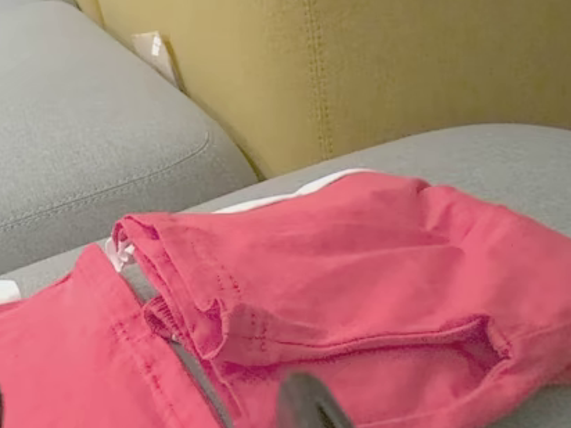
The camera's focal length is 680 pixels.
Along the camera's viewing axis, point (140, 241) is 11 inches out.
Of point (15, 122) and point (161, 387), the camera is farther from point (15, 122).
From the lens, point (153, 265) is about 10 inches away.
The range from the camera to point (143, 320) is 12 inches.
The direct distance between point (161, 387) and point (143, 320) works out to 2 inches.
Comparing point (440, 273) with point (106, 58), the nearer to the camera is point (440, 273).
